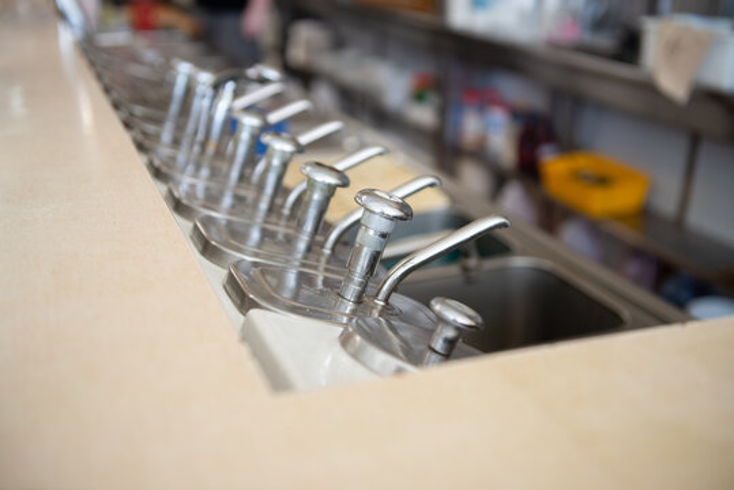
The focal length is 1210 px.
In this image, the depth of the yellow plastic crate @ (594, 184) is roughly 2.48 metres.
The distance separating the chrome soda fountain pump @ (353, 283) and the yellow plastic crate @ (594, 184) is roughly 1.51 metres.
The image puts the stainless steel sink @ (520, 302) at a depth of 1.53 metres.
